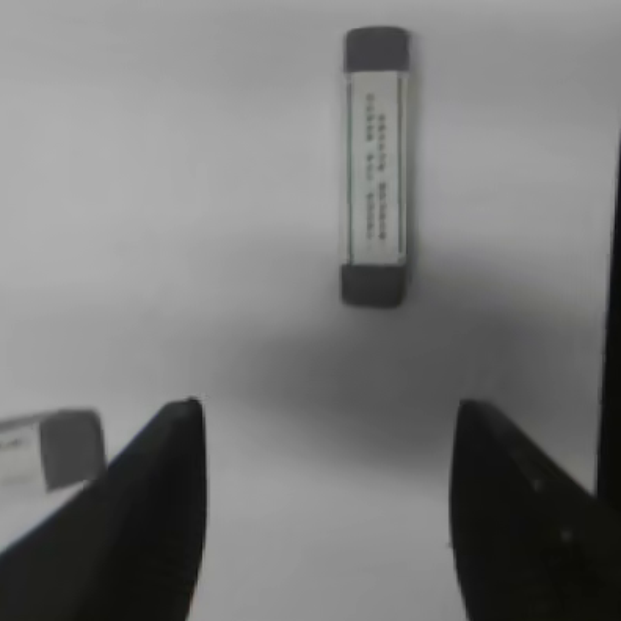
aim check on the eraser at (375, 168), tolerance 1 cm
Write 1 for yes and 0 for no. 0
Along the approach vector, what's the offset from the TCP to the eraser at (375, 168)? Along where the gripper points, the separation between its tips and the eraser at (375, 168) is 77 mm.
